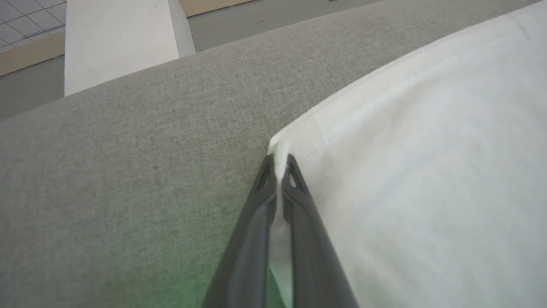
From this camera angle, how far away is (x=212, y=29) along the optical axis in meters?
0.568

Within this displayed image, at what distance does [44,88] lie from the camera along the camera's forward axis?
0.535 meters

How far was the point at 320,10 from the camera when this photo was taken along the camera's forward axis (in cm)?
57.7

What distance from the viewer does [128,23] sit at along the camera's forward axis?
1.290ft

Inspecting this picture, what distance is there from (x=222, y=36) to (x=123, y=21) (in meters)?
0.235

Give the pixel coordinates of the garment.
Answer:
[427,170]

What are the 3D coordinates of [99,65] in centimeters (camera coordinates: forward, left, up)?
(37.3, 31.6, 14.8)

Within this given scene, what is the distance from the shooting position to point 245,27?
0.568 metres

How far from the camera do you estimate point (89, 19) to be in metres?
0.402

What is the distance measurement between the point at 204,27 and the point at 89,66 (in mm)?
308

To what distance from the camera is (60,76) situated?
541 mm

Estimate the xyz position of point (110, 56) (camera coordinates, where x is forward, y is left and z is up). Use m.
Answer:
(0.376, 0.300, 0.167)

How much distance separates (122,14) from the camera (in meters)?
0.400

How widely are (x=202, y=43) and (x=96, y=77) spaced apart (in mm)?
280
